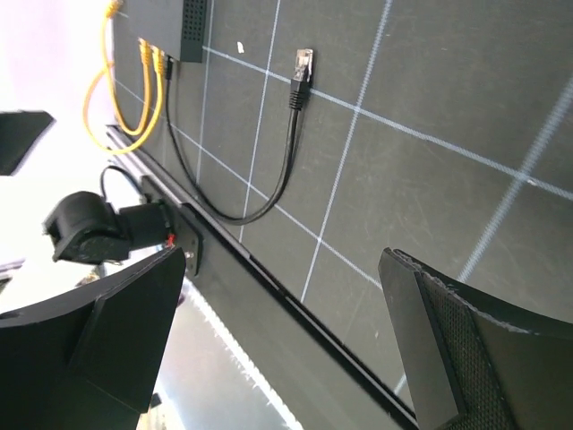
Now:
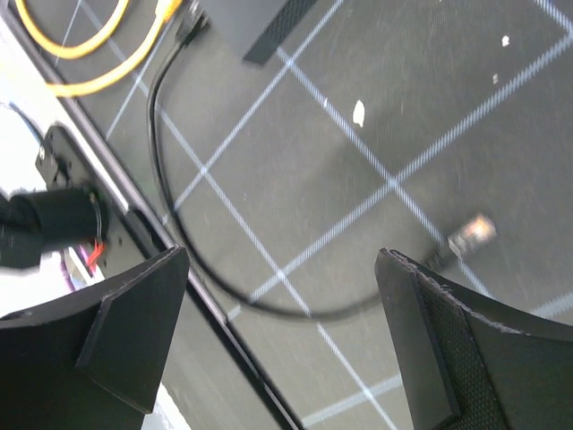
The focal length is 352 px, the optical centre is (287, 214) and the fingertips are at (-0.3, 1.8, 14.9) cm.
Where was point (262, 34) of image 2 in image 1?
[181, 40]
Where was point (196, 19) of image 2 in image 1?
[166, 60]
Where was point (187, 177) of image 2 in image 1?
[196, 158]
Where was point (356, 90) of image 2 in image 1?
[235, 36]
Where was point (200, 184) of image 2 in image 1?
[202, 158]
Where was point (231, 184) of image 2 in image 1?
[212, 144]
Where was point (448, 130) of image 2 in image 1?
[274, 18]
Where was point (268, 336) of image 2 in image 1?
[260, 237]
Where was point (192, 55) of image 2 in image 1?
[178, 84]
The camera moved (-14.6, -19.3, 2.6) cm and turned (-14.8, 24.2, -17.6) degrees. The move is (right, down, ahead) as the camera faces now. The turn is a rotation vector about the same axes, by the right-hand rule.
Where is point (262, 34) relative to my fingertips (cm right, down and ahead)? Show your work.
Same point in image 1: (181, 40)
Lens distortion: small
Without the rotation = (181, 40) rotated by (14.8, -24.2, 17.6) degrees = (46, -231)
Parallax in y = -231 - 34 = -265 px
Pixels from centre = -231 - 214 = -445 px
Depth = (focal length * move down - pixels from centre * move ahead) / parallax = (352 * (-19.3) - (-445) * 2.6) / (-265) = (-6793.6 - (-1157)) / (-265) = -5636.6 / (-265) = 21.3 cm
Right of the camera = (x - centre x) * depth / focal length = (262 - 287) * 21.3 / 352 = -1.5 cm
Down from the camera = (y - centre y) * depth / focal length = (34 - 214) * 21.3 / 352 = -10.9 cm
Offset = (right, down, depth) - fingertips = (-1.5, -10.9, 21.3) - (-0.3, 1.8, 14.9) = (-1.2, -12.7, 6.4) cm
Between the fingers? no
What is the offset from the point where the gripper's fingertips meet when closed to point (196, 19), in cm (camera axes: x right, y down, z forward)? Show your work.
Same point in image 1: (166, 60)
Lens distortion: small
Without the rotation = (166, 60) rotated by (14.8, -24.2, 17.6) degrees = (12, -214)
Parallax in y = -214 - 19 = -233 px
Pixels from centre = -214 - 214 = -428 px
Depth = (focal length * move down - pixels from centre * move ahead) / parallax = (352 * (-19.3) - (-428) * 2.6) / (-233) = (-6793.6 - (-1112.8)) / (-233) = -5680.8 / (-233) = 24.4 cm
Right of the camera: about -6.4 cm
Down from the camera: about -13.7 cm
Offset = (right, down, depth) - fingertips = (-6.4, -13.7, 24.4) - (-0.3, 1.8, 14.9) = (-6.1, -15.5, 9.5) cm
Between the fingers? no
